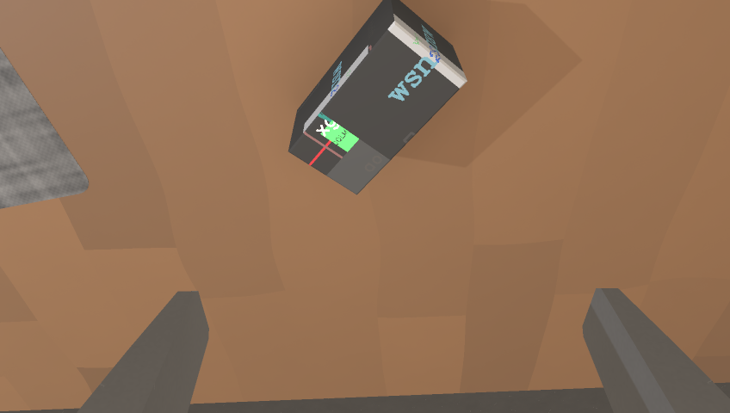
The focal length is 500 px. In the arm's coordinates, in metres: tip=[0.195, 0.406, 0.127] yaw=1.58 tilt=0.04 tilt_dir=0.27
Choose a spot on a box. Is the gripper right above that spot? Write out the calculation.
Box: at (375, 96)
Where the gripper would land: (378, 75)
Error right in the picture ≈ -0.001 m
Error up in the picture ≈ -0.009 m
Picture right, in the arm's axes = (cos(yaw), sin(yaw)) = (cos(1.58), sin(1.58)) = (-0.009, 1.000)
Picture up, in the arm's axes = (-sin(yaw), cos(yaw)) = (-1.000, -0.009)
Move = error right · picture right + error up · picture up = -0.001 · (-0.009, 1.000) + (-0.009) · (-1.000, -0.009) = (0.009, -0.001) m
Target = tip + move = (0.195, 0.406) + (0.009, -0.001) = (0.204, 0.405) m
Distance to move = √(0.009² + (-0.001)²) = 0.009 m
Lined up (within 0.02 m)? 0.009 < 0.02, so yes
